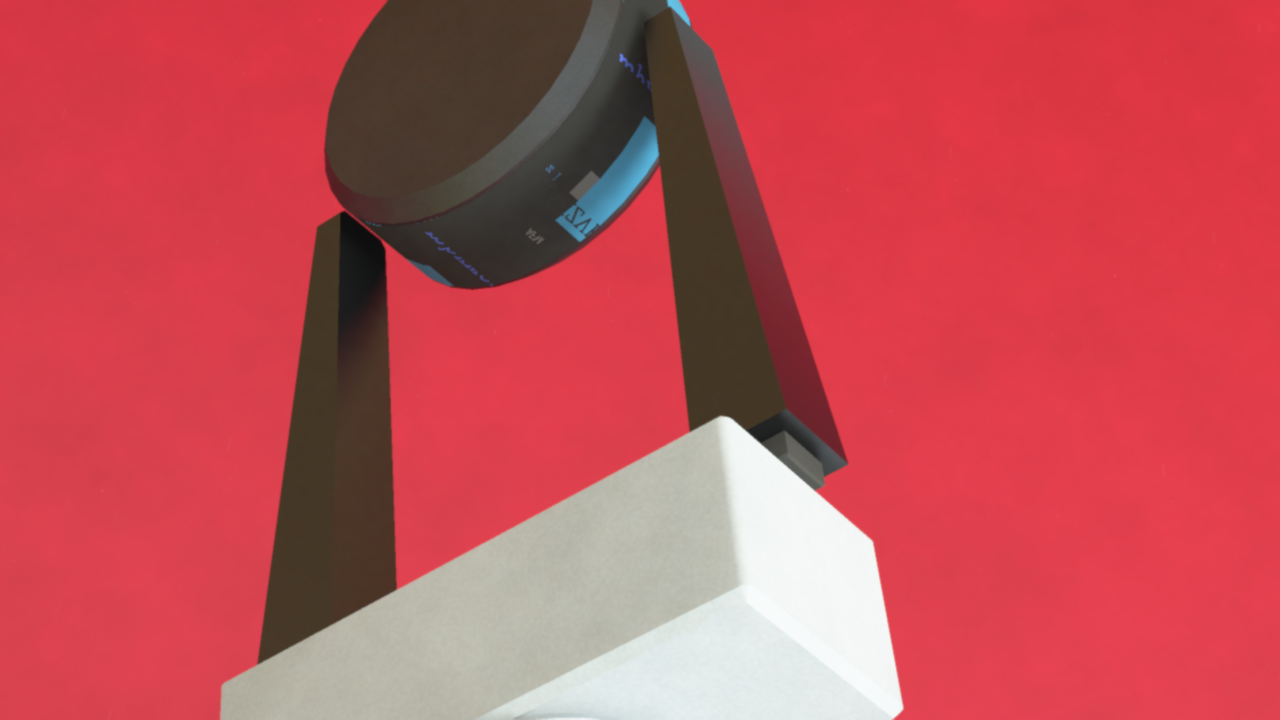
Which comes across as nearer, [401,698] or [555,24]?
[401,698]

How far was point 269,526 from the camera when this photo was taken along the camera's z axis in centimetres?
124.9

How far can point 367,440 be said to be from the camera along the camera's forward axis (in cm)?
51.9

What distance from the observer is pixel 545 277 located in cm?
133.8

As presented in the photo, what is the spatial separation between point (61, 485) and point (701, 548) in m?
0.90

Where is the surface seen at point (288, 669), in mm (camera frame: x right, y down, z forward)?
(-65, 57, 454)

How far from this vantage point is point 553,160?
0.52 metres

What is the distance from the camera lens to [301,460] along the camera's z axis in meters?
0.51

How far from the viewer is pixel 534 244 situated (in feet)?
1.73

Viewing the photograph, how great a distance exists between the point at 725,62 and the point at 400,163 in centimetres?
90.4

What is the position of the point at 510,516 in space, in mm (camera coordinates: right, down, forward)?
(-67, 80, 1268)

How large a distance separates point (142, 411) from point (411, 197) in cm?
77.8

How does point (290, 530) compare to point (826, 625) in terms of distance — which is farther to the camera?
point (290, 530)

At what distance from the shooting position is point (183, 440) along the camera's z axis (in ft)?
4.15

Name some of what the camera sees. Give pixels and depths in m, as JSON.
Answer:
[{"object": "can", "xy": [494, 130], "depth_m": 0.517}]

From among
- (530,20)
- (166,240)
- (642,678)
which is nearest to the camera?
(642,678)

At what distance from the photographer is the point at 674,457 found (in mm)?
420

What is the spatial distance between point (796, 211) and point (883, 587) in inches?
9.02
